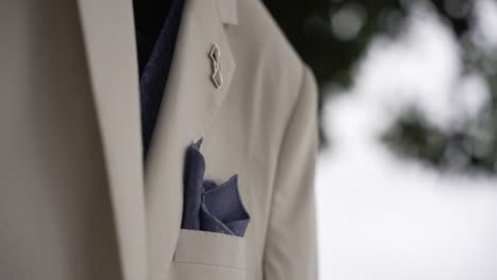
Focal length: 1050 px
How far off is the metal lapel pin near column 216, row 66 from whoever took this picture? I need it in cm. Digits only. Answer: 128.6
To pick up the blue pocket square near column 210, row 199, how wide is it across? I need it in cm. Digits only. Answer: 8.0
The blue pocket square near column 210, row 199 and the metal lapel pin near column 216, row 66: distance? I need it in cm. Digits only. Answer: 16.3
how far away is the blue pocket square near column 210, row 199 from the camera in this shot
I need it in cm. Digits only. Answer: 127.3
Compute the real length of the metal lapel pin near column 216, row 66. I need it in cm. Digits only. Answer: 5.3
